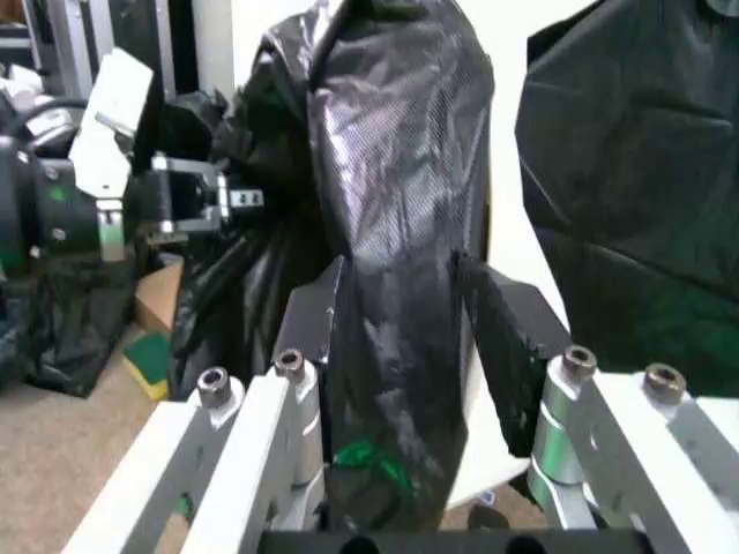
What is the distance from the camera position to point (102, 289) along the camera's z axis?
669mm

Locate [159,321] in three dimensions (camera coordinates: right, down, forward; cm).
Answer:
(-37.1, 5.3, 67.6)

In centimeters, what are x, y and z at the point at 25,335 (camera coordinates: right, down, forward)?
(-51.2, 6.0, 56.2)

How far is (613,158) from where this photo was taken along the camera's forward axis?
0.382 meters

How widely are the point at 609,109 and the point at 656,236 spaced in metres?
0.107

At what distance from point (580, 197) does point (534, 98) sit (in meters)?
0.097

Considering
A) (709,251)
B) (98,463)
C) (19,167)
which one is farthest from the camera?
(98,463)

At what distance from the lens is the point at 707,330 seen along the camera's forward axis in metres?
0.361

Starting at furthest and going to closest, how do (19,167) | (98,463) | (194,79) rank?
1. (194,79)
2. (98,463)
3. (19,167)

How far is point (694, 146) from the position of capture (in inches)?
13.42

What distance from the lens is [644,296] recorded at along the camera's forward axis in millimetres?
389

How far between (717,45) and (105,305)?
33.86 inches

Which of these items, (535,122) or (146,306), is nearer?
(535,122)

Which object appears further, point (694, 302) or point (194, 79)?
point (194, 79)

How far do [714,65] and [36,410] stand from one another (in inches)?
35.46

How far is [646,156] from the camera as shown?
14.36 inches

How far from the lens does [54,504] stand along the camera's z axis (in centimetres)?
48.0

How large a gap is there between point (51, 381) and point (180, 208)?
512mm

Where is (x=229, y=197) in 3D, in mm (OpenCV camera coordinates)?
(-98, -45, 270)

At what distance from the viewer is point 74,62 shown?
931 millimetres

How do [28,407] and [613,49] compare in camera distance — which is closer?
[613,49]

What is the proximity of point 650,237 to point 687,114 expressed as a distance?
89 mm

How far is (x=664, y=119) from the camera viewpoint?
0.351 metres
